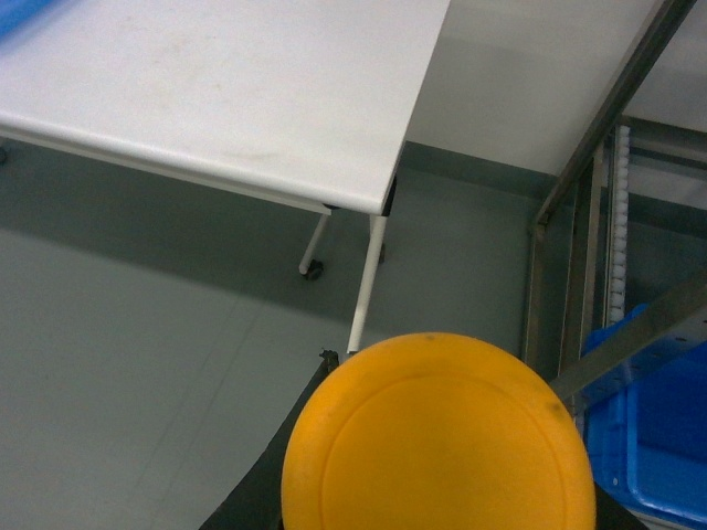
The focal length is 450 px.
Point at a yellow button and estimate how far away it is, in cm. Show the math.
Location: (433, 431)
Opposite edges: (294, 431), (576, 431)
Apparent size = 576 − 294 = 282 px
Physical size ≈ 4.2 cm
Depth = focal length × physical size ÷ apparent size = 450 × 4.2 ÷ 282 = 6.7 cm
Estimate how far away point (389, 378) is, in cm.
6.6
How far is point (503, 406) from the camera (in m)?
0.064
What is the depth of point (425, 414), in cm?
6.5
